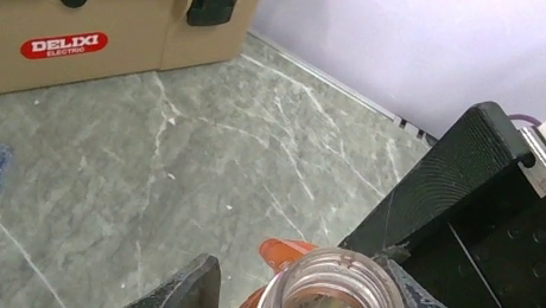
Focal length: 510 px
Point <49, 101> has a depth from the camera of 55.3 centimeters.
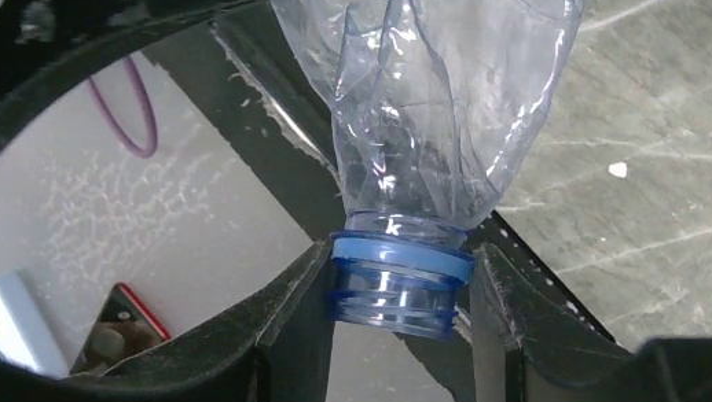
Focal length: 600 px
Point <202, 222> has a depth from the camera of 49.8 centimeters.
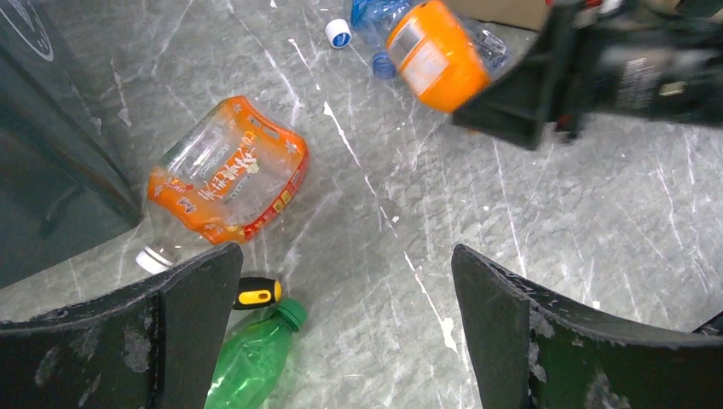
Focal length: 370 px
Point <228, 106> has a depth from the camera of 37.3 centimeters.
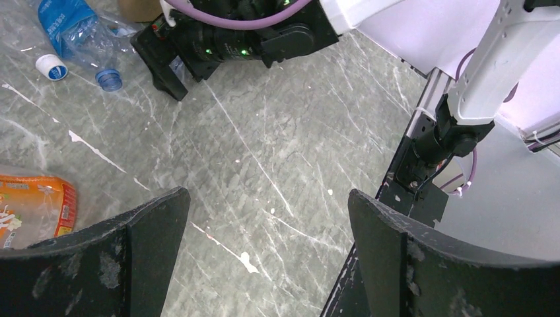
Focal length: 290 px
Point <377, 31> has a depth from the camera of 73.3 centimeters.
